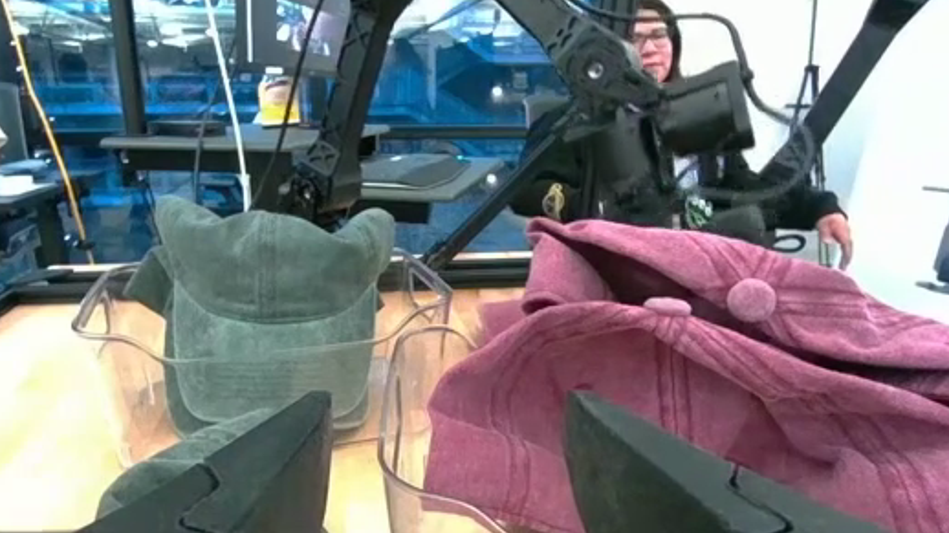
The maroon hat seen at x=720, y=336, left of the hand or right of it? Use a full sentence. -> For alignment with the maroon hat seen at x=720, y=336, the direction of travel is right.
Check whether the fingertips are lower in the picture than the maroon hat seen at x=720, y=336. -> Yes.
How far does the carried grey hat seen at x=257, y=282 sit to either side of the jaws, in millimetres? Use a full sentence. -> To line the gripper up with the carried grey hat seen at x=257, y=282, it needs to move 112 mm to the left.
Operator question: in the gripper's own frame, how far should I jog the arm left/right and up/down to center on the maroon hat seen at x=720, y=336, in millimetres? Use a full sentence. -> To center the maroon hat seen at x=720, y=336 on the tool axis, the gripper moves 115 mm to the right and 30 mm down.
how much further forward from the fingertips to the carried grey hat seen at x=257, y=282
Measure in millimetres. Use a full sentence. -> To be level with the carried grey hat seen at x=257, y=282, the gripper must still advance 310 mm.
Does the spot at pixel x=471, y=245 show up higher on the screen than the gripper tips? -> Yes.
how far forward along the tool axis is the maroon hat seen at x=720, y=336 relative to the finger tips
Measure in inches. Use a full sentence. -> Depth-wise, along the approach, the maroon hat seen at x=720, y=336 lies in front of the fingers by 4.6 in.
